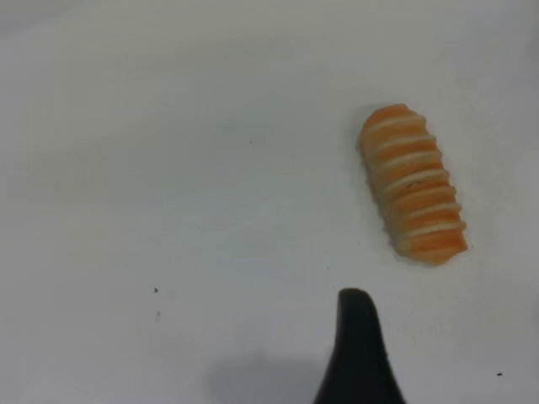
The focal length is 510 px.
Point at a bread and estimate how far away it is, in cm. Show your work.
Pixel: (408, 177)
Opposite edges: (381, 109), (441, 262)
Size in the image = sqrt((441 - 381)**2 + (262 - 109)**2) = 164 px
True size ~ 13.6 cm
Distance from the camera = focal length * true size / size in the image = 510 * 13.6 / 164 = 42.3 cm
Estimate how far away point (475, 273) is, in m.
0.42
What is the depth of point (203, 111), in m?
0.49
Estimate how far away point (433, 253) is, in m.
0.41
